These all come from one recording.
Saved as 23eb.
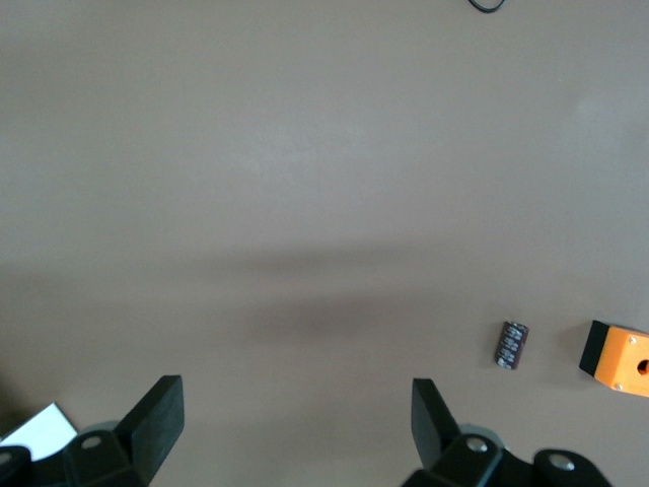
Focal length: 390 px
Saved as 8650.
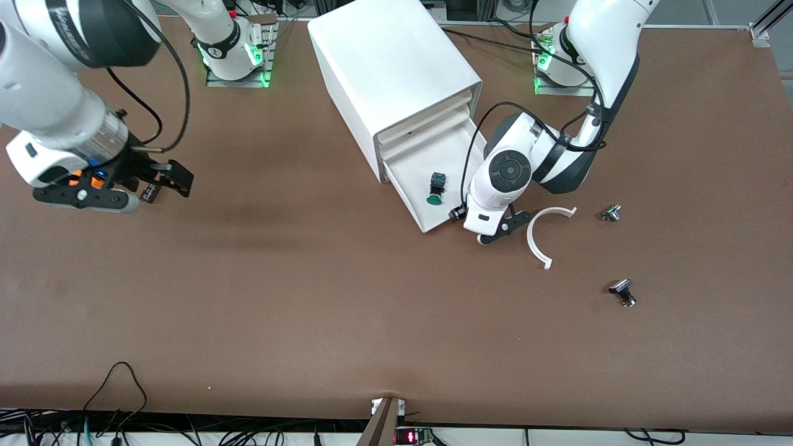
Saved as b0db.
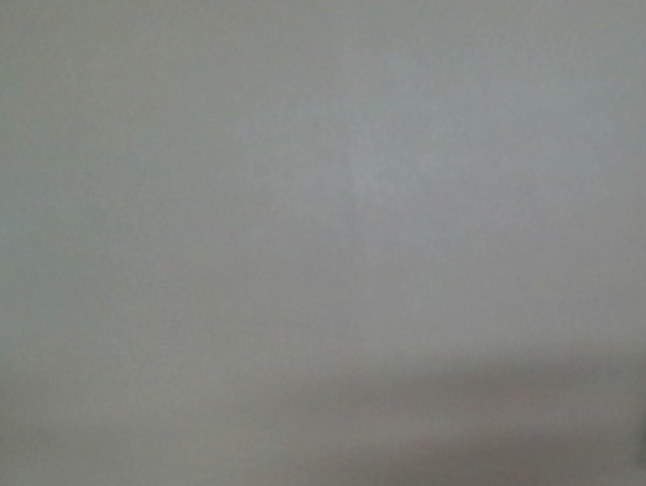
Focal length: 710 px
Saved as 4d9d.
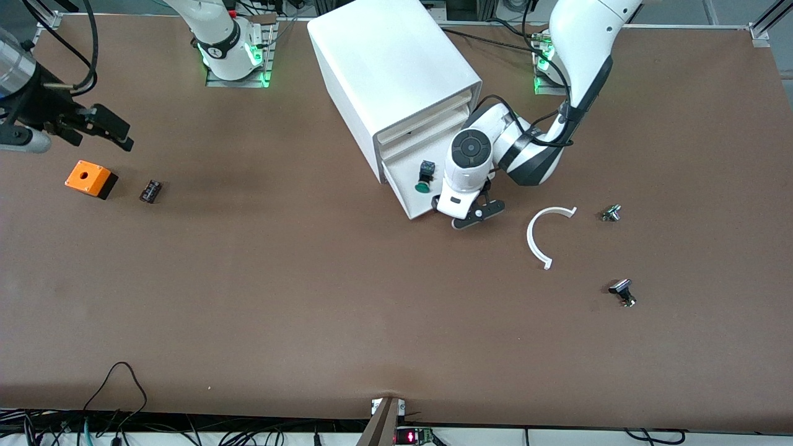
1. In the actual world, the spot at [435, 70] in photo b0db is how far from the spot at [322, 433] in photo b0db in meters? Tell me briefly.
Roughly 0.310 m in a straight line.
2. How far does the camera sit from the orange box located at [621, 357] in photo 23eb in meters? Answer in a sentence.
Its depth is about 0.510 m.
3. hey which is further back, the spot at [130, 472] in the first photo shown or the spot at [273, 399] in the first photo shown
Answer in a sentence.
That's the spot at [273, 399] in the first photo shown.
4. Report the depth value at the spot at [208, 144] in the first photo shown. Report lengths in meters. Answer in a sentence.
The depth is 0.512 m.
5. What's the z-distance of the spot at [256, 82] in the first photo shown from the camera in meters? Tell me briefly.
Close to 0.504 m.
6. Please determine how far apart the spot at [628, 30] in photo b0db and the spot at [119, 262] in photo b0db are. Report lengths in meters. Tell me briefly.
About 0.450 m, straight-line.
